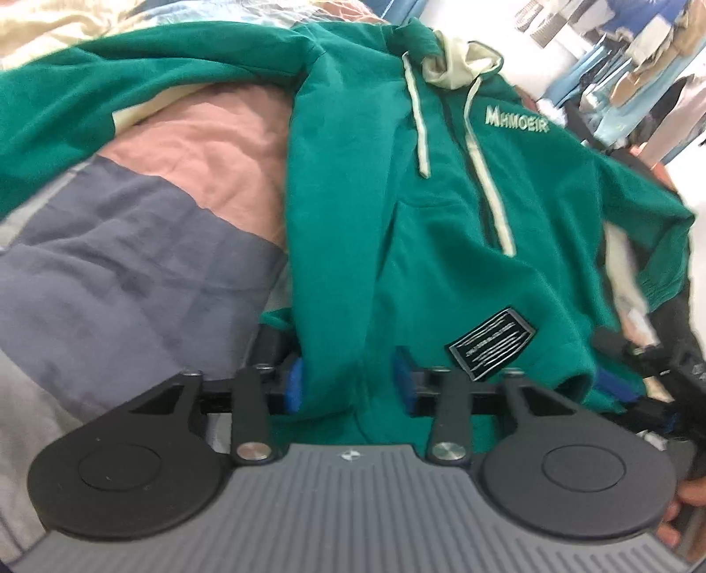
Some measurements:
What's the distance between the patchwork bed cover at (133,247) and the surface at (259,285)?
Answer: About 88 millimeters
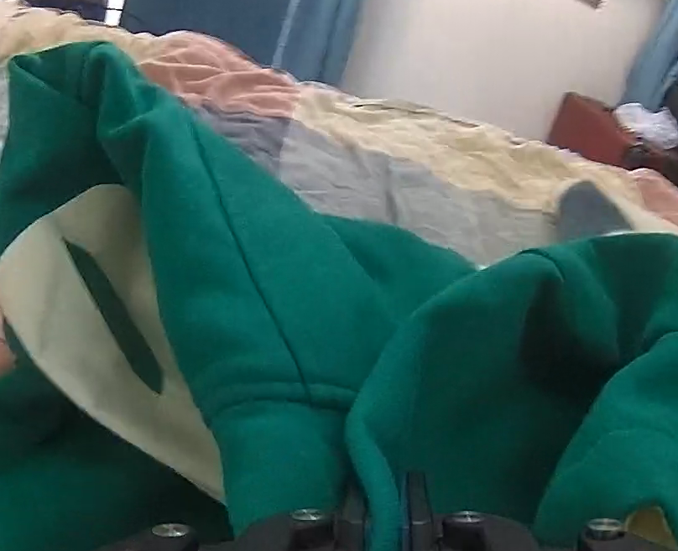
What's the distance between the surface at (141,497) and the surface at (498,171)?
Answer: About 576 millimeters
